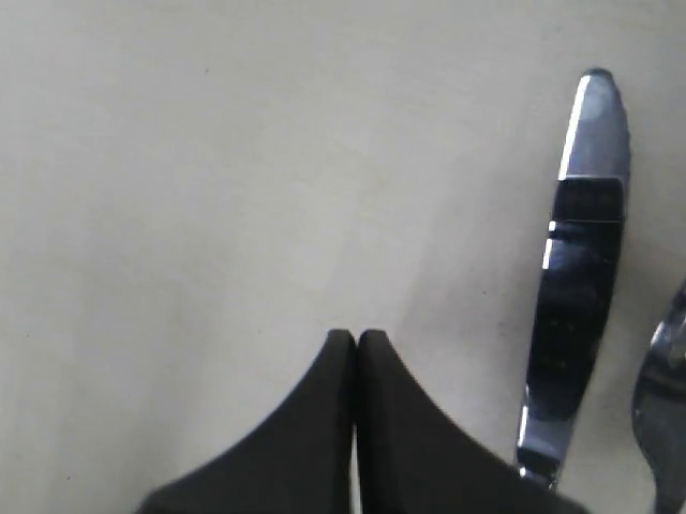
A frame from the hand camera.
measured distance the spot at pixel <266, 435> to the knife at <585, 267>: 92 millimetres
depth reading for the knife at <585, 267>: 130 millimetres
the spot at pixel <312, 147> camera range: 164 millimetres
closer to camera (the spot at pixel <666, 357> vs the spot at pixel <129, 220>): The spot at pixel <666, 357>
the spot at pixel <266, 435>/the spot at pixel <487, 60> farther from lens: The spot at pixel <487, 60>
